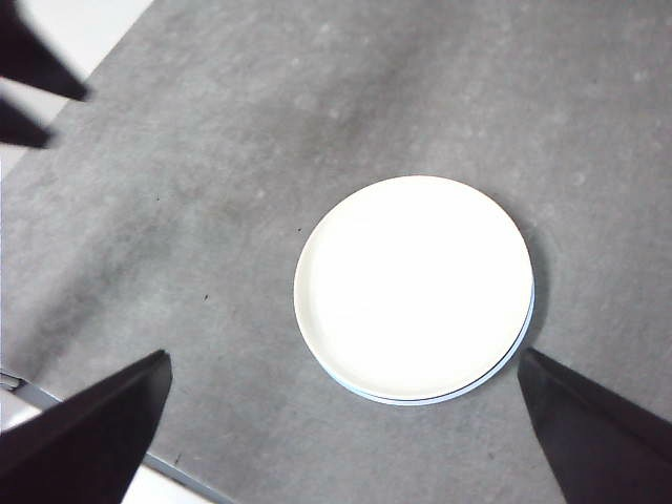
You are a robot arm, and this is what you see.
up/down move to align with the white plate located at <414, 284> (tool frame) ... down: 11 centimetres
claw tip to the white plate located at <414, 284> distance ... 32 centimetres
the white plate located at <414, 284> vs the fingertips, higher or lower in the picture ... higher
